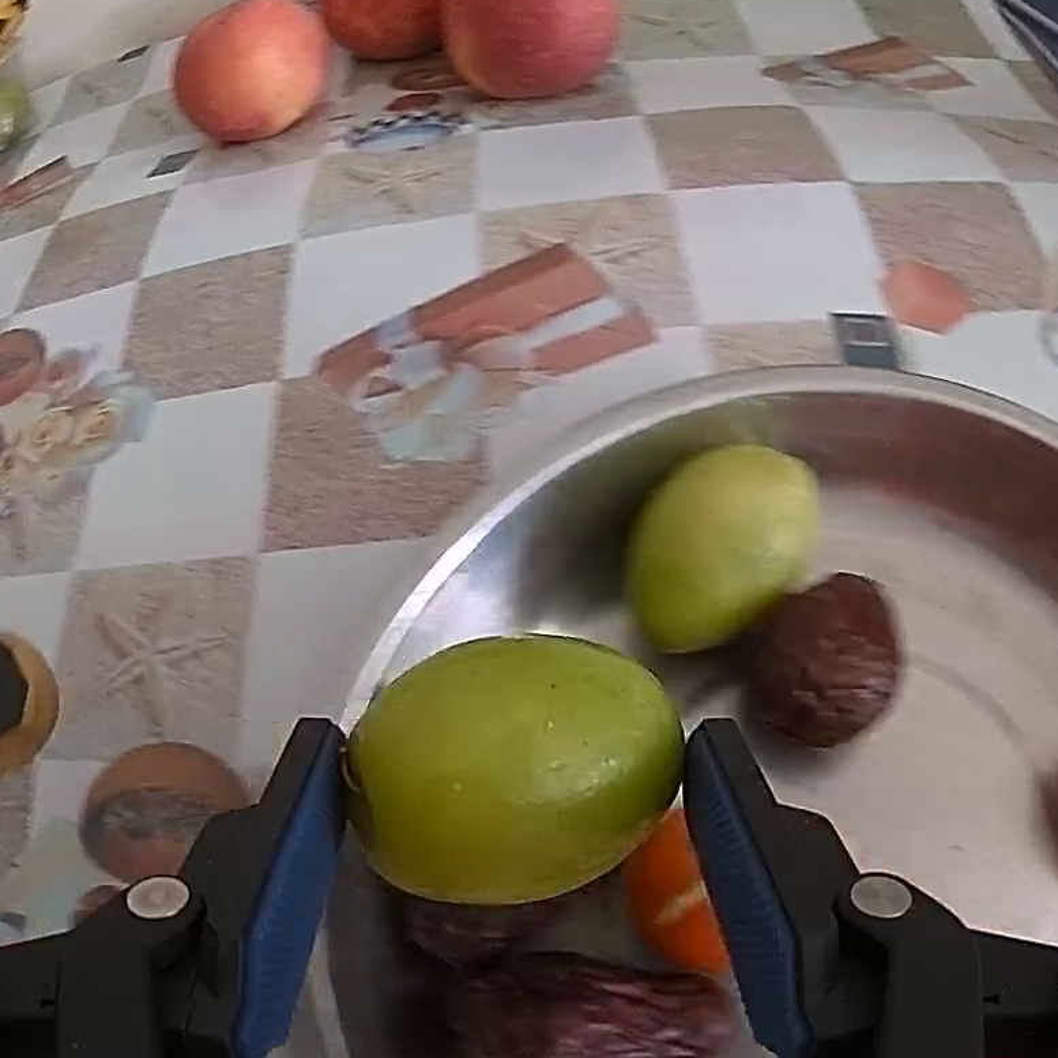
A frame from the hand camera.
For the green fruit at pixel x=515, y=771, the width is 4.6 centimetres.
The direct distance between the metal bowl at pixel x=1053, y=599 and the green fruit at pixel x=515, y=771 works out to 15.6 centimetres.
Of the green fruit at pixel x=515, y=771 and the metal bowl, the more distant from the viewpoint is the metal bowl.
